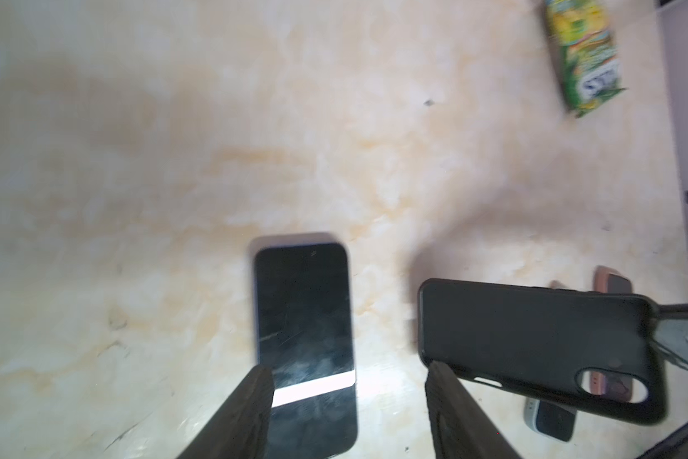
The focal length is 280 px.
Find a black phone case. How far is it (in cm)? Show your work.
Position in the image: (524, 337)
Opposite edges: (538, 398), (547, 288)
Span in pixels = sqrt((547 - 538)**2 + (398 - 288)**2) = 110 px
Physical span ~ 7.3 cm
Depth = focal length * physical span / span in pixels = 280 * 7.3 / 110 = 18.6 cm
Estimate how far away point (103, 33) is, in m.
0.17
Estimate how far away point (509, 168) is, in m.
0.32
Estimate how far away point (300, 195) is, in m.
0.22
